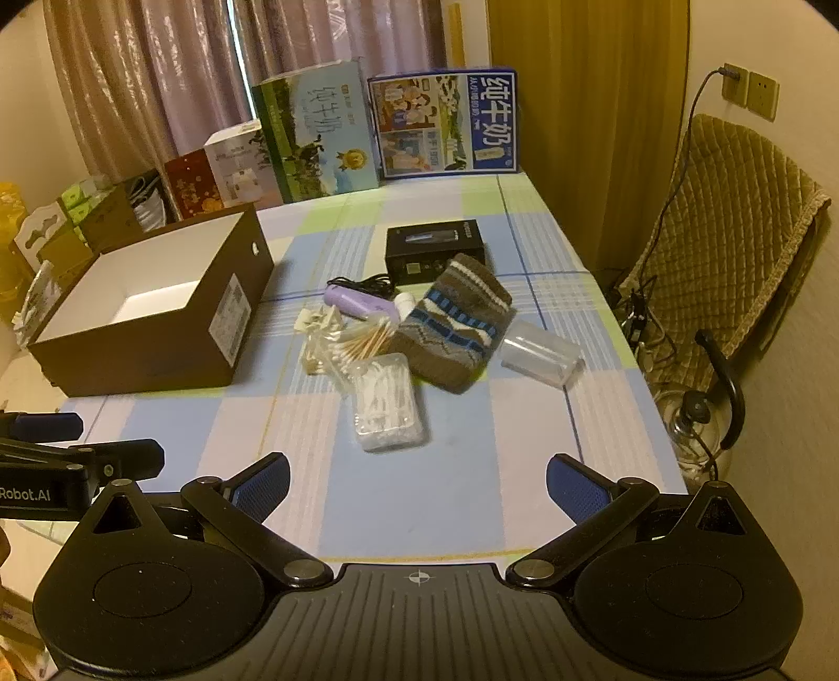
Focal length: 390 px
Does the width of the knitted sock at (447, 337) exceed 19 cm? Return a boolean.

false

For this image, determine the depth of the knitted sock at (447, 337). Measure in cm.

40.1 cm

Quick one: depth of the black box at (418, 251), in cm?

48.1 cm

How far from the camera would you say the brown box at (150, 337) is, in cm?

35.5 cm

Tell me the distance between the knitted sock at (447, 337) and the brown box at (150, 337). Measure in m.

0.324 m

